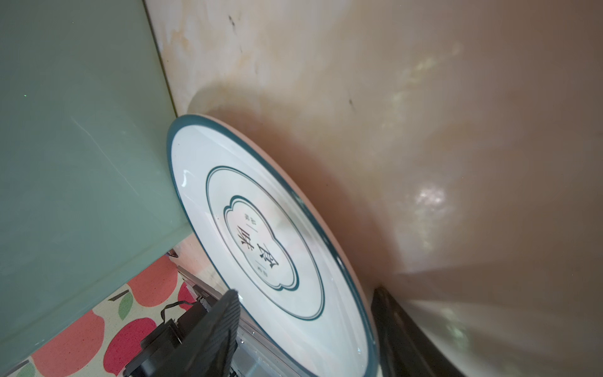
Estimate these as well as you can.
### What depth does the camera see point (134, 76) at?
The depth is 12.7 centimetres.

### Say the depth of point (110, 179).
About 13.5 centimetres from the camera.

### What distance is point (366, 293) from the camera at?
The depth is 10.2 centimetres.

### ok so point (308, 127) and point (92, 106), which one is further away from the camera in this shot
Point (92, 106) is the farther one.

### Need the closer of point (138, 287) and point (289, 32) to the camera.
Point (289, 32) is nearer the lens.

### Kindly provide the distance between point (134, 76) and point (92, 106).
Around 2.7 centimetres.

